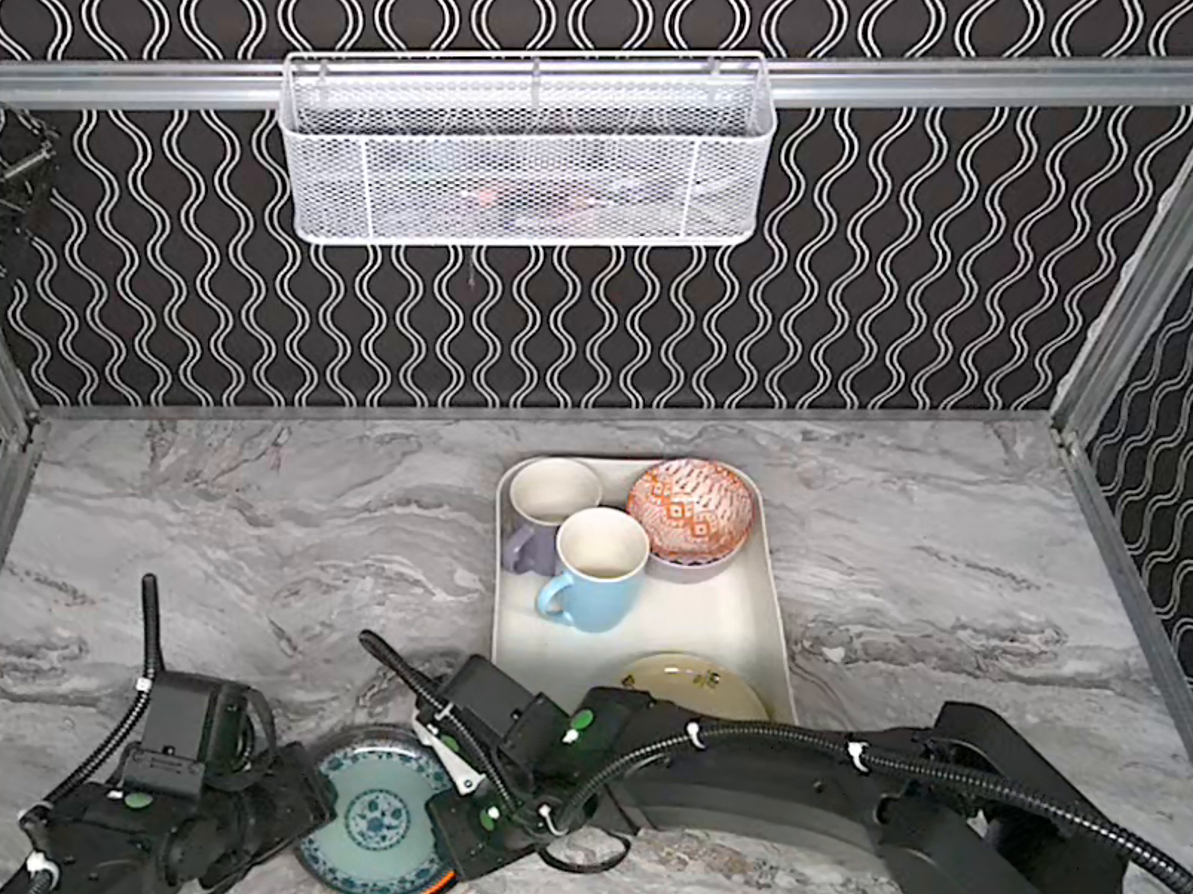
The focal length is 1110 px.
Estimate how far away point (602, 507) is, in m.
1.033
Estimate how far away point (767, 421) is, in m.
1.239
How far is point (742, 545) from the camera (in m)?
1.040
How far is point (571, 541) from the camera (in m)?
0.997
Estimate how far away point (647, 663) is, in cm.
98.7
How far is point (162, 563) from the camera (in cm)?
109.4
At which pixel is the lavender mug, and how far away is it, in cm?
(545, 493), 107.8 cm
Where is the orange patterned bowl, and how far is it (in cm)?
(690, 510), 108.6 cm
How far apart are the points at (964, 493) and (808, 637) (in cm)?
26.9
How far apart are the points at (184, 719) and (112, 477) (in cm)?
55.0
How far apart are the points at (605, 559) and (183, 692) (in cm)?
46.0
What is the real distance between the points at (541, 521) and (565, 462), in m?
0.077
